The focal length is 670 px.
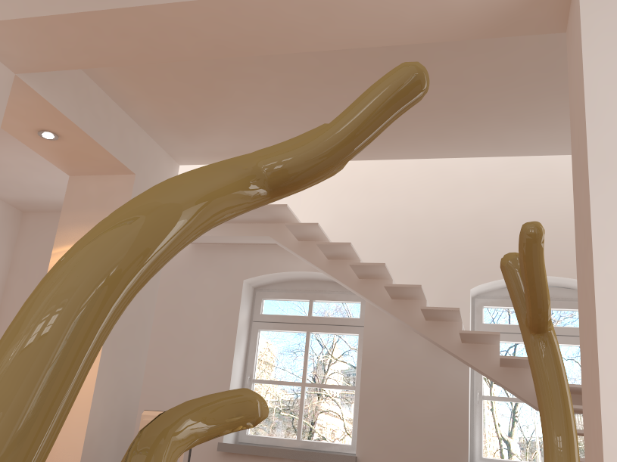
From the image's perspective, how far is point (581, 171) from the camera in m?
2.66

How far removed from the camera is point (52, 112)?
14.8ft

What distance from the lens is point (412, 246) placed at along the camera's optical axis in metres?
6.67

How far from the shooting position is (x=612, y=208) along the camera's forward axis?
94.6 inches

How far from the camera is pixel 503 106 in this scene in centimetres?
471

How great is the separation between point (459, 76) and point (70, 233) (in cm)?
327

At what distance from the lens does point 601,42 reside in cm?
262

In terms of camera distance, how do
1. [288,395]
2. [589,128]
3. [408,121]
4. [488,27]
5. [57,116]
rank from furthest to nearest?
[288,395] > [408,121] > [57,116] > [488,27] > [589,128]

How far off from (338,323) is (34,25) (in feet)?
14.3

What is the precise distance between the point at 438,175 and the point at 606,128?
435 cm

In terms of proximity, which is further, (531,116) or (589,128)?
(531,116)

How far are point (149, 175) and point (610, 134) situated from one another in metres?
4.03

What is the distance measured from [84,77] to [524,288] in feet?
16.2

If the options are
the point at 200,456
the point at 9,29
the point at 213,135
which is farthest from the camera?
the point at 200,456

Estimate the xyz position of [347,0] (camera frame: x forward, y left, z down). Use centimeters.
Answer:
(313, -18, -108)

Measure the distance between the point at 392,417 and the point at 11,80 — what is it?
4.26 metres

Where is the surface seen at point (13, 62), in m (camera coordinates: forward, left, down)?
(3.93, 1.75, -1.00)

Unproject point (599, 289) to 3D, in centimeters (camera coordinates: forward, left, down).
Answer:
(233, -100, 20)

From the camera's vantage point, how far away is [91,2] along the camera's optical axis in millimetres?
3402

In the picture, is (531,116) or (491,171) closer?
(531,116)

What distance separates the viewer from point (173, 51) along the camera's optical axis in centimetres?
368

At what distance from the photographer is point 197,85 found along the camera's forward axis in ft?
15.7

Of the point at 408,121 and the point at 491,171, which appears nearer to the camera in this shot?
the point at 408,121
